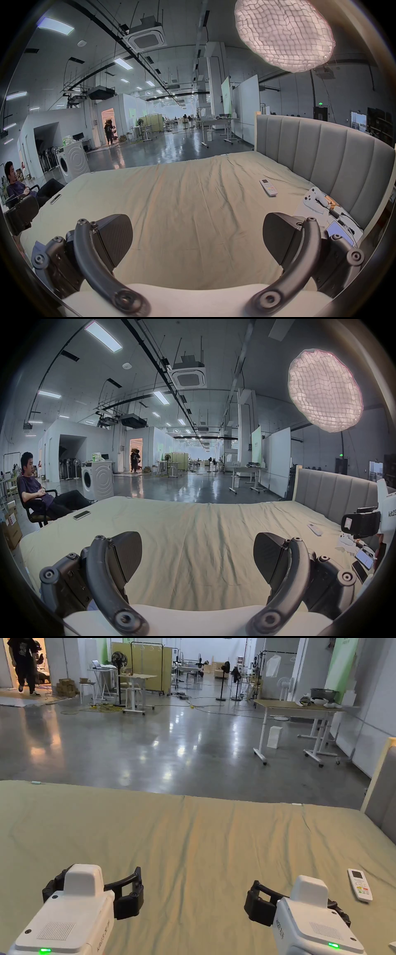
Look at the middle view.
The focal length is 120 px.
Camera distance of the wrinkled olive-green sheet @ <192, 533>?
Answer:
~0.57 metres.
Camera distance of the spot at <232, 563>?
Answer:
~0.36 metres.
Camera distance of the spot at <270, 401>?
Answer:
~5.28 metres.
